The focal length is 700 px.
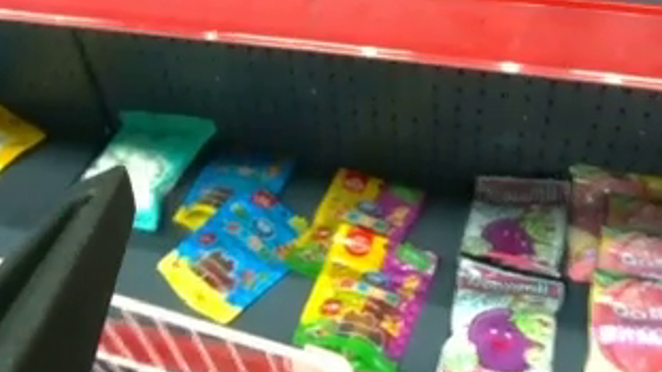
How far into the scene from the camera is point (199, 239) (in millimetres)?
780

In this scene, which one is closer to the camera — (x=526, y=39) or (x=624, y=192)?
(x=526, y=39)

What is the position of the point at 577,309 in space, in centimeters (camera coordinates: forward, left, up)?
(69.0, -25.3, -12.6)

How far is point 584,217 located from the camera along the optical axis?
760 millimetres

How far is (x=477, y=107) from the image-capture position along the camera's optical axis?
2.595 feet

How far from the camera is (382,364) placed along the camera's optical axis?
2.159ft

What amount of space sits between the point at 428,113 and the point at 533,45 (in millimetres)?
460

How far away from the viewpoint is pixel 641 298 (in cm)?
67.2

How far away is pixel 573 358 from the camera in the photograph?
65.3 cm

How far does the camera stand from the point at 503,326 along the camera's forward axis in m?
0.672

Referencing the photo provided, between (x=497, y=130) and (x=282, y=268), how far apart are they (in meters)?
0.294

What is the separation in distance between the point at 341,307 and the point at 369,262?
70 millimetres

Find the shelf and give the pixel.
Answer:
[311,7]

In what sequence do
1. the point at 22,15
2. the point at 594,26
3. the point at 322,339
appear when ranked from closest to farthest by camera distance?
1. the point at 594,26
2. the point at 22,15
3. the point at 322,339

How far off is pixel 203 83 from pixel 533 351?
0.517 metres

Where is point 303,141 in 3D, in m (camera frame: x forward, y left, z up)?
(0.895, 0.033, 0.056)

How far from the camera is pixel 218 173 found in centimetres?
87.1

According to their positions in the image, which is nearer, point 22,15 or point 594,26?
point 594,26
